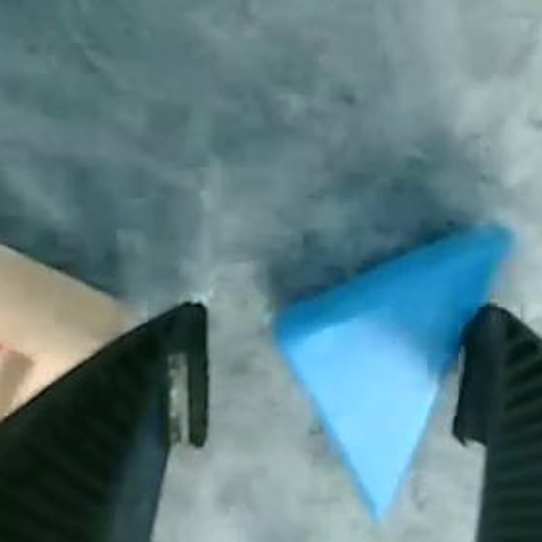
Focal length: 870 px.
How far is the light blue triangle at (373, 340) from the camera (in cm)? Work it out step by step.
Actual size ≈ 2.2 cm
Endpoints: (295, 304), (446, 375)
Size in the image = √((446 - 295)² + (375 - 304)²) = 167 px
Depth = focal length · actual size / size in the image = 870 · 2.2 / 167 = 11.5 cm
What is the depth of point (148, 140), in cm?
12.0
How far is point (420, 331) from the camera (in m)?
0.115
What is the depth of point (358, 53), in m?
0.116
